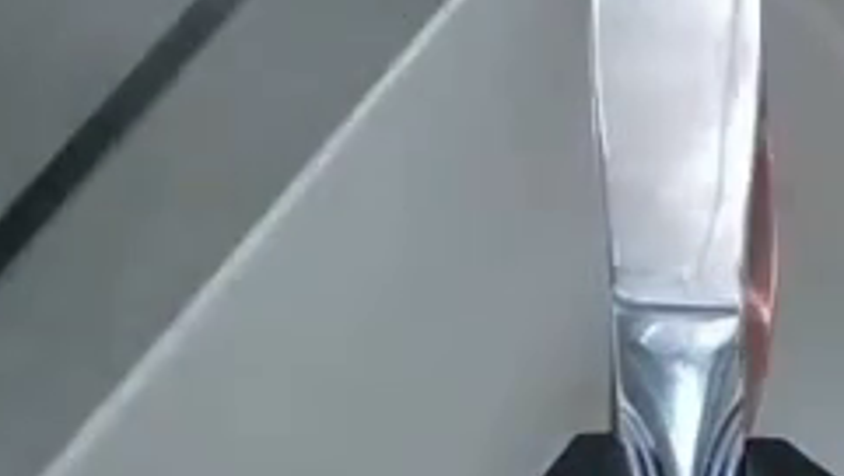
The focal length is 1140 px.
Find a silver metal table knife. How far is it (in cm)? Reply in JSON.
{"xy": [677, 134], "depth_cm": 11.1}
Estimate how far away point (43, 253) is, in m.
1.478
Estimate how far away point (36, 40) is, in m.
1.724
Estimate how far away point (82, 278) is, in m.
1.440
